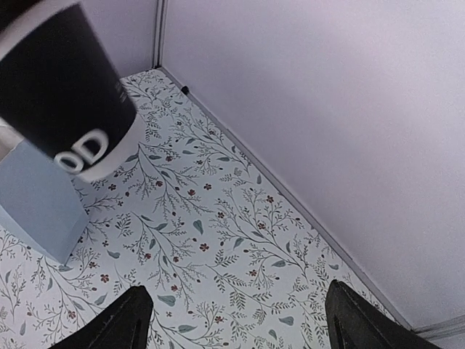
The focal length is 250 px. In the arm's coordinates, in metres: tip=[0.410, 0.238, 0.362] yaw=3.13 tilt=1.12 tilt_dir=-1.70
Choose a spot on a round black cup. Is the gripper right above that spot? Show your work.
Round black cup: at (65, 99)
Spot straight below the gripper: (189, 328)
Gap right in the image ≈ -0.092 m
Gap up in the image ≈ 0.075 m
Image right, in the arm's axes = (cos(yaw), sin(yaw)) = (cos(3.13), sin(3.13)) = (-1.000, 0.012)
Image up, in the arm's axes = (-sin(yaw), cos(yaw)) = (-0.012, -1.000)
Move = gap right * image right + gap up * image up = -0.092 * (-1.000, 0.012) + 0.075 * (-0.012, -1.000) = (0.091, -0.076) m
New position = tip + move = (0.410, 0.238) + (0.091, -0.076) = (0.501, 0.162) m
Distance to move = sqrt(0.091^2 + (-0.076)^2) = 0.119 m
Lined up (within 0.02 m)? 0.119 >= 0.02, so no
